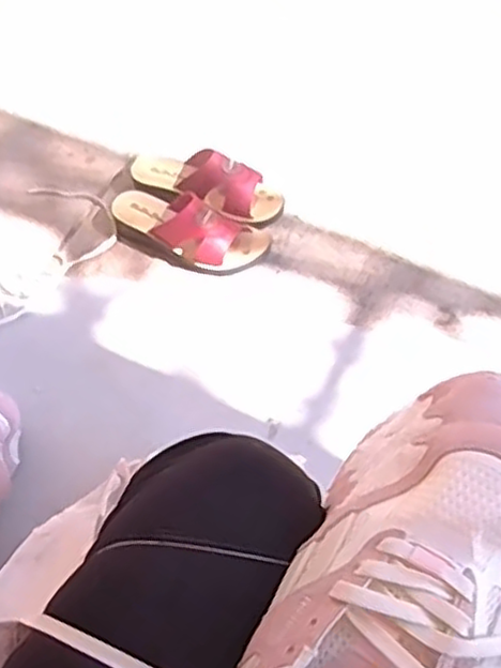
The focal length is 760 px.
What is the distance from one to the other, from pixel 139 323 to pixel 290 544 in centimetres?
66.8

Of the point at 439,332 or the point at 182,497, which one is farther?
the point at 439,332

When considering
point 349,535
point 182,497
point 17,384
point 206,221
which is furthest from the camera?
point 206,221

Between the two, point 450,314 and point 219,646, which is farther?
point 450,314

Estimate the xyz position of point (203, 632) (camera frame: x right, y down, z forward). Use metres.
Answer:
(-0.023, 0.151, 0.369)

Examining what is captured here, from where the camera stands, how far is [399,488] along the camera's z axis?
37.7cm

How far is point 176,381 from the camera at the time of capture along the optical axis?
3.121 feet

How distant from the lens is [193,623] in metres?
0.371

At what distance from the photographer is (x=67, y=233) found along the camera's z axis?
3.639 feet

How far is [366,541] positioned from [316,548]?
3.2cm

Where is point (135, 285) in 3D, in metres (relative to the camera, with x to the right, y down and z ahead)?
(-0.160, -0.064, 1.055)

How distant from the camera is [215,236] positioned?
1.034m

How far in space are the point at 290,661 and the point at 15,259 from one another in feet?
2.838

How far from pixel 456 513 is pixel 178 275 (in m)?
0.755

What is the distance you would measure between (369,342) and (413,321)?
0.067 m

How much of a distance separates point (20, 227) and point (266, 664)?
917 mm

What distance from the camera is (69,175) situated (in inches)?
46.16

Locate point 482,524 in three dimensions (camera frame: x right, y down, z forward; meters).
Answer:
(0.102, 0.085, 0.340)

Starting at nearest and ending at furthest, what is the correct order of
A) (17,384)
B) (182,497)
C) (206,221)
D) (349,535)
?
(349,535) < (182,497) < (17,384) < (206,221)

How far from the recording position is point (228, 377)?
97.1 cm

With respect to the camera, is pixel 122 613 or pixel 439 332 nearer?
pixel 122 613

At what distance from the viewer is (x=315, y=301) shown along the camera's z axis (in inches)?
40.98

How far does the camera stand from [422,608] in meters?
0.329
